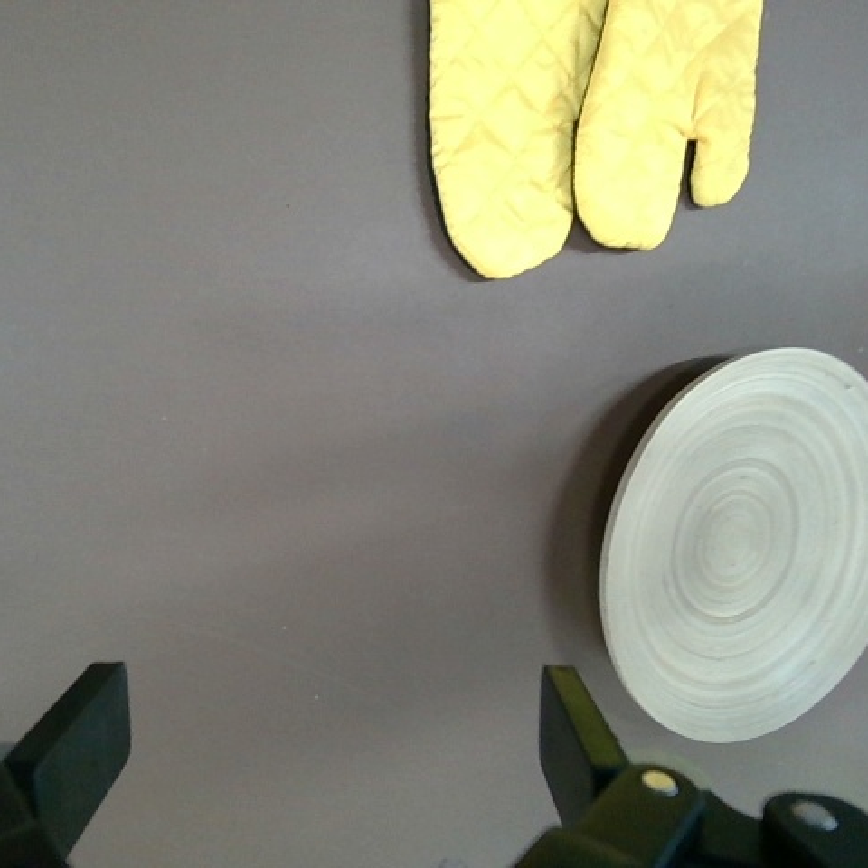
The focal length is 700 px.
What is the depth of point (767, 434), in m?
0.528
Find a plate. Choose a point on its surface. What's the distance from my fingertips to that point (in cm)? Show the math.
Where the fingertips would meet: at (334, 707), depth ≈ 16.4 cm
Plate: at (756, 532), depth ≈ 54.7 cm
Ahead = object depth - fingertip depth = 54.7 - 16.4 = 38.3 cm
Right of the fingertips ≈ 30.7 cm
Down from the fingertips ≈ 0.9 cm
Total distance = √(ahead² + right² + down²) = √(38.3² + 30.7² + 0.9²) = 49.1 cm
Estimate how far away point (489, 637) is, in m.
0.491
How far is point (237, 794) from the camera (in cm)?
43.9
